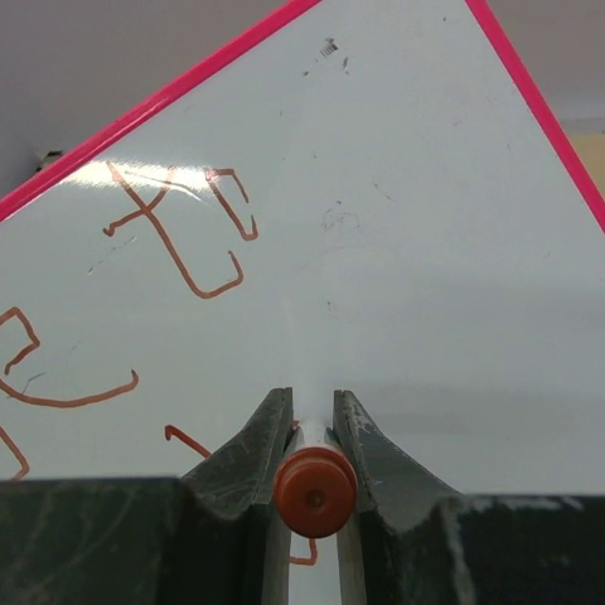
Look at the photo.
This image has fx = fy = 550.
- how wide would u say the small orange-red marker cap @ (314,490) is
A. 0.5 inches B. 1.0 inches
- A. 0.5 inches
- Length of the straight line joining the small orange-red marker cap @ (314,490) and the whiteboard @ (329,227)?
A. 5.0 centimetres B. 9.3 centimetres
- B. 9.3 centimetres
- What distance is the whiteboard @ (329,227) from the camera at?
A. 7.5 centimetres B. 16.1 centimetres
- B. 16.1 centimetres
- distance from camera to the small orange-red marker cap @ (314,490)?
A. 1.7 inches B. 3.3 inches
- B. 3.3 inches
